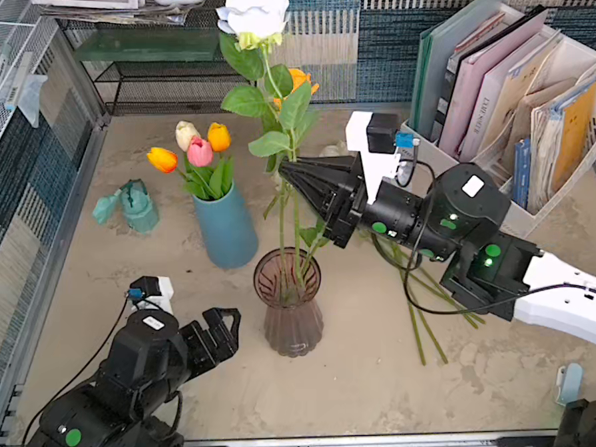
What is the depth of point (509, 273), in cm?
51.4
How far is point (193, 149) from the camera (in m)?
0.724
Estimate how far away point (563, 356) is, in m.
0.856
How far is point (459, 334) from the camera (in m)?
0.888
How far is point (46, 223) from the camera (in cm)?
104.0
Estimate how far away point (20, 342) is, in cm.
93.7
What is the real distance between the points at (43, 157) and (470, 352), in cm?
90.4
